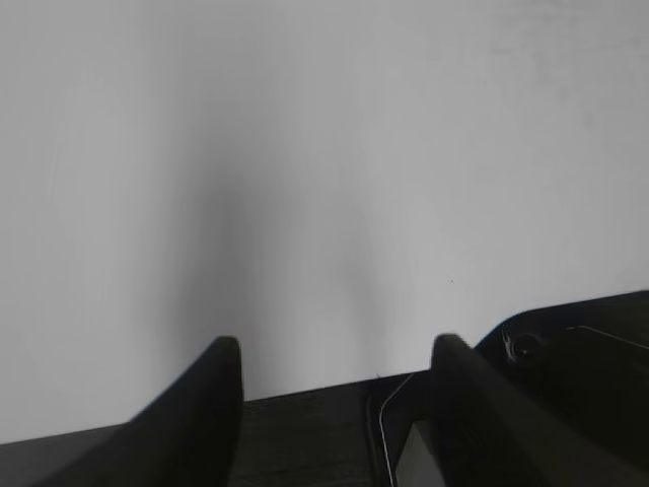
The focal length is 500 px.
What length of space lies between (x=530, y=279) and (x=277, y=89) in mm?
197

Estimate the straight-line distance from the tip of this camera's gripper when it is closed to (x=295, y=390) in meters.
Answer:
0.19

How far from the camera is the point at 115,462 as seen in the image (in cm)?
7.1

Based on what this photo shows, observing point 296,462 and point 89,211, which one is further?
point 296,462

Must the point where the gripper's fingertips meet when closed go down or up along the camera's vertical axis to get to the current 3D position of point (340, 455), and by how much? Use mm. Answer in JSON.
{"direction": "down", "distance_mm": 379}

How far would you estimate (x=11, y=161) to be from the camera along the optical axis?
32.4cm

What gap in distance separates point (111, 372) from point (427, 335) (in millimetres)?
194

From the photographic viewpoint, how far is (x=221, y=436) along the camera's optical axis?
101 mm

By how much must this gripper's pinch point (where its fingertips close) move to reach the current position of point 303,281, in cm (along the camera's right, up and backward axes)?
(-1.6, 0.1, -18.9)

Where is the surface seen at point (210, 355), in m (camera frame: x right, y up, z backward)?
(-0.024, -0.027, -0.106)

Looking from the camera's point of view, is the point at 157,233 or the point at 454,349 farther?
the point at 157,233

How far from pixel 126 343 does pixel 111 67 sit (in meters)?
0.18

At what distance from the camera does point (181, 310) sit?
309 millimetres

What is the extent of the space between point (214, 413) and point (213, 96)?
0.861 ft

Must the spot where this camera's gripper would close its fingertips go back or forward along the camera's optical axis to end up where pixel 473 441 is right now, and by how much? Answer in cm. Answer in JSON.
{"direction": "back", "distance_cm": 2.8}

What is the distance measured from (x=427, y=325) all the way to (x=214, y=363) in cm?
22.0

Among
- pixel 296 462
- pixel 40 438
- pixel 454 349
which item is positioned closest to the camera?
pixel 454 349

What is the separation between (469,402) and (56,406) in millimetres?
295

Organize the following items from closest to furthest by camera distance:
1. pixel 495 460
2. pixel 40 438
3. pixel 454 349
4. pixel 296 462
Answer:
1. pixel 495 460
2. pixel 454 349
3. pixel 40 438
4. pixel 296 462

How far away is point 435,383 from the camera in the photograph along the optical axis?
0.374 ft

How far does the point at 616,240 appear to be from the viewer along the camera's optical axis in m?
0.30

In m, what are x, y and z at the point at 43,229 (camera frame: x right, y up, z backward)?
(-0.178, -0.002, -0.318)

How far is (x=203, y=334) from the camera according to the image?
0.31m

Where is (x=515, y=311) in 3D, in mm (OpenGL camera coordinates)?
(115, -51, -302)

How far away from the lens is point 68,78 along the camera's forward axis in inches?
12.95

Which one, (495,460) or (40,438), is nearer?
(495,460)

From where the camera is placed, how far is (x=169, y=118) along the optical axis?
0.32m
